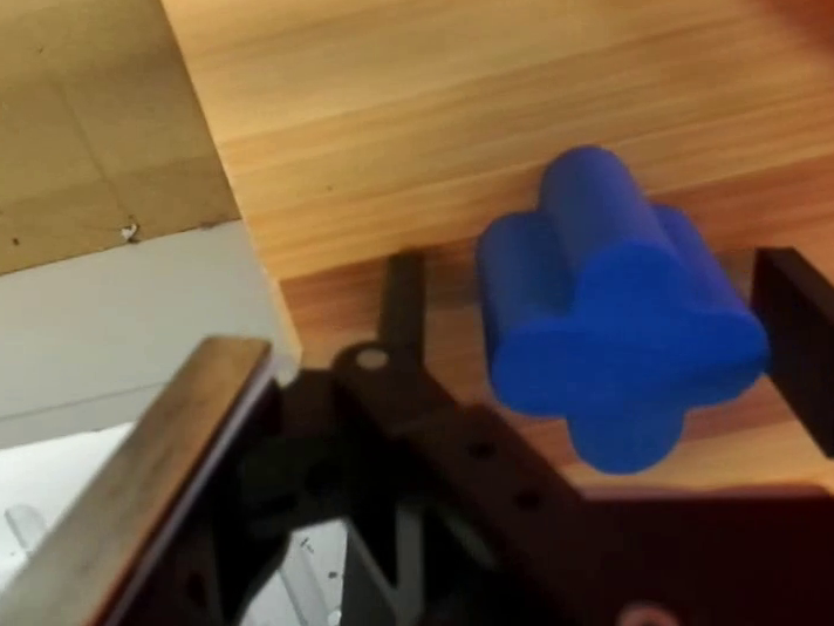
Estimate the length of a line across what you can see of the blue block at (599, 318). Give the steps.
Actual size ≈ 4.6 cm
Edge pixels: (513, 214), (684, 419)
Apparent size = √((684 - 513)² + (419 - 214)²) = 267 px
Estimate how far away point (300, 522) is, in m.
0.117
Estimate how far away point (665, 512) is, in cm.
9.1
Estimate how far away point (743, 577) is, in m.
0.083
